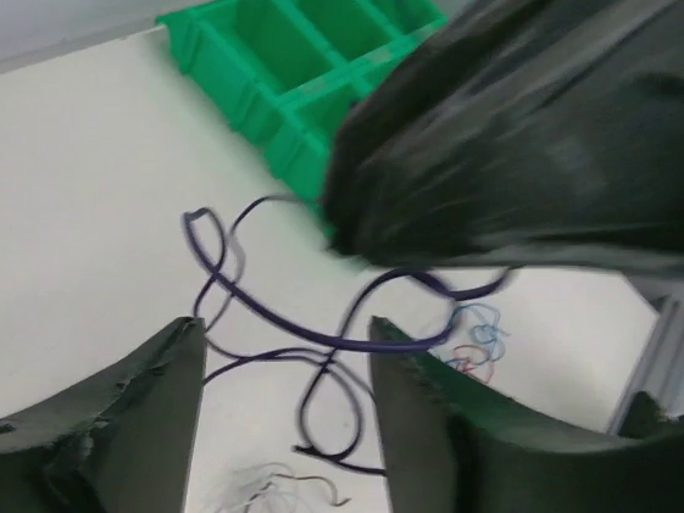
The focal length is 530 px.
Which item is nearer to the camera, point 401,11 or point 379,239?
point 379,239

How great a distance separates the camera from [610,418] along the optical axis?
0.669 metres

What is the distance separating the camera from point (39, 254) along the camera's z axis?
429 mm

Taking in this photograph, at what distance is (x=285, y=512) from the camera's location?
0.430 m

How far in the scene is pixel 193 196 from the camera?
1.730 ft

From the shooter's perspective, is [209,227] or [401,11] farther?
[401,11]

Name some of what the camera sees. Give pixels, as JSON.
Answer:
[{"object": "purple strand", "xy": [279, 327]}]

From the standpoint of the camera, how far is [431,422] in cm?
8.3

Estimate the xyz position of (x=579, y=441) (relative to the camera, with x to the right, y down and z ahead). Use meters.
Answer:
(0.029, 0.022, 0.065)

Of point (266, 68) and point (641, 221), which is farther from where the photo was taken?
point (266, 68)

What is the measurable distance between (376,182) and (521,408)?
4.7 cm

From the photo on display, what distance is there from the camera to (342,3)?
0.693 metres

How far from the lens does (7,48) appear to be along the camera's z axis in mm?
492

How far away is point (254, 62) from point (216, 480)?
0.490 metres

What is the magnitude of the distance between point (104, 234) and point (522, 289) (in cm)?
51.2

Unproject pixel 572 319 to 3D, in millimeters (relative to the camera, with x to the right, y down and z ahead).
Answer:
(304, 84, 721)

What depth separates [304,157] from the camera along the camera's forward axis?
1.758ft

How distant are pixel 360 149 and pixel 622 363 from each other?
780 mm
